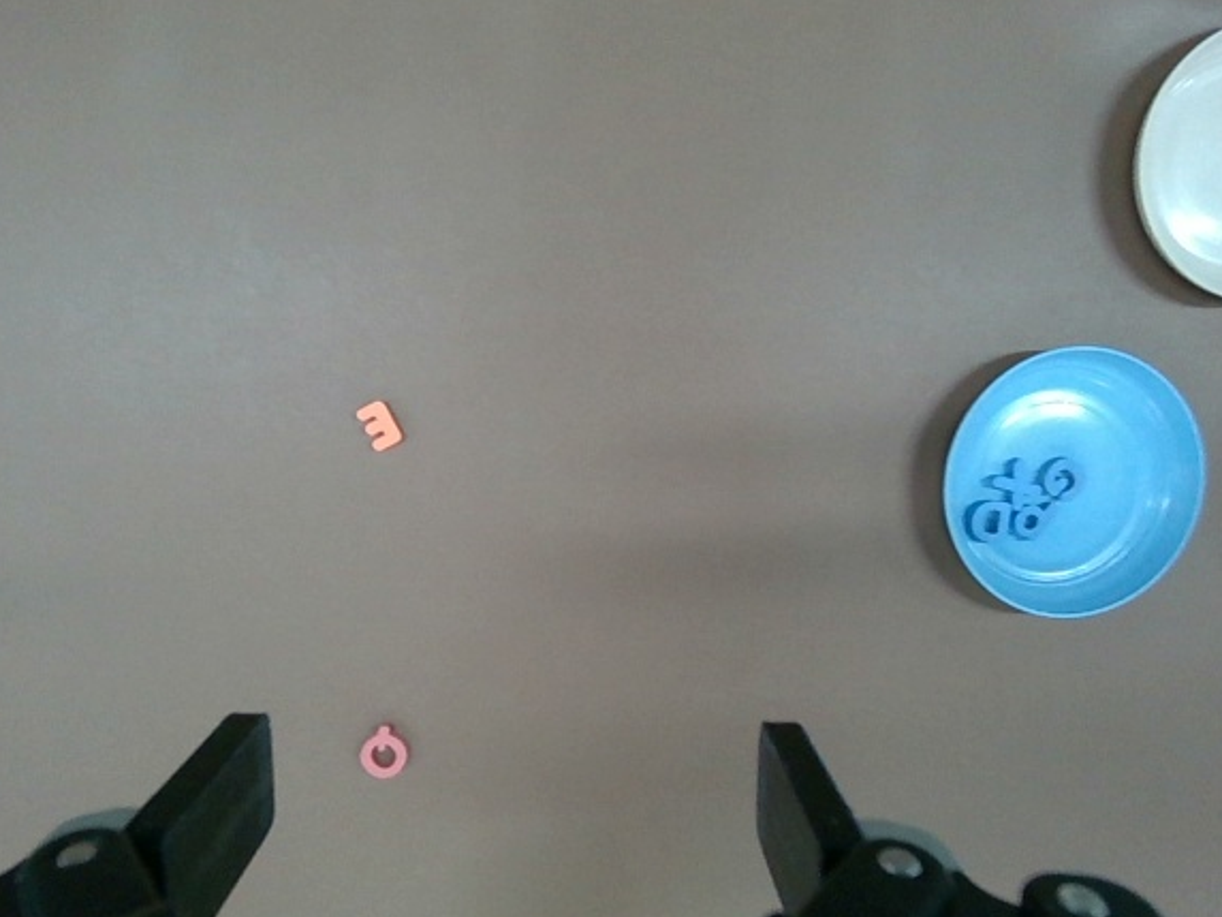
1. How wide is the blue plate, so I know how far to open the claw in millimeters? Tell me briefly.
To fit around the blue plate, the fingers should spread 192 millimetres.
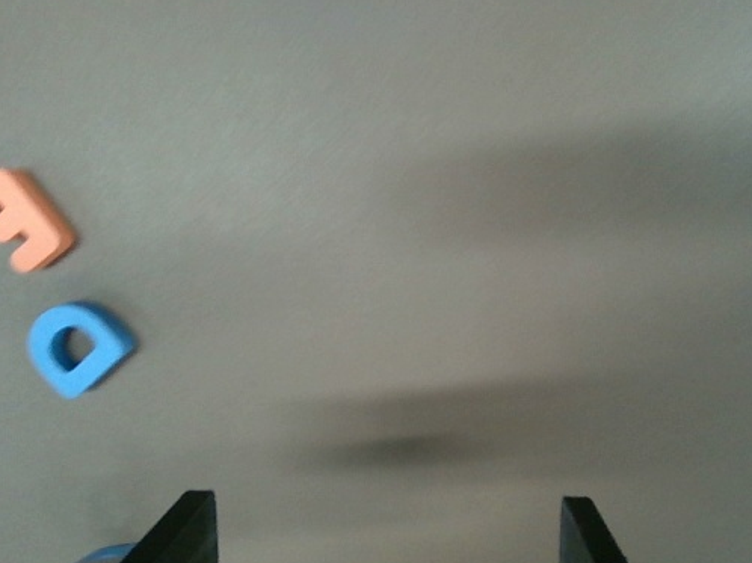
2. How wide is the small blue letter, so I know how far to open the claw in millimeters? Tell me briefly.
To fit around the small blue letter, the fingers should spread 33 millimetres.
